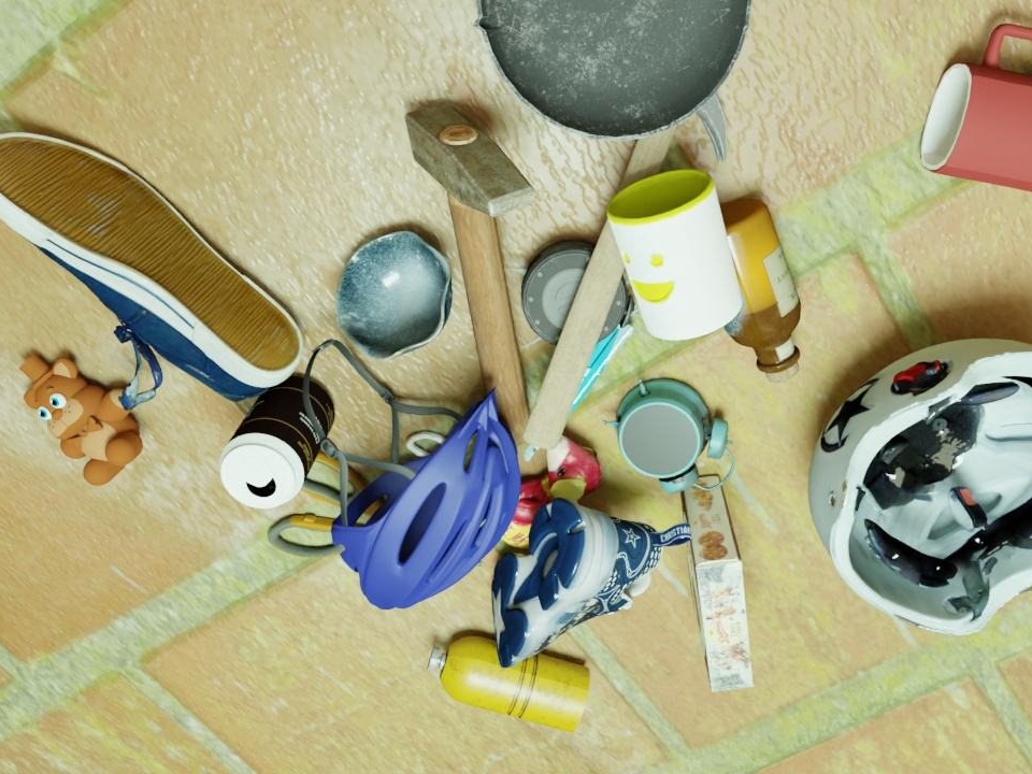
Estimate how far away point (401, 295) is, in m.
0.815
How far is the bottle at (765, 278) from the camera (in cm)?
83.7
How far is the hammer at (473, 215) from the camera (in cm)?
82.5
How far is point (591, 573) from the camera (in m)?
0.887
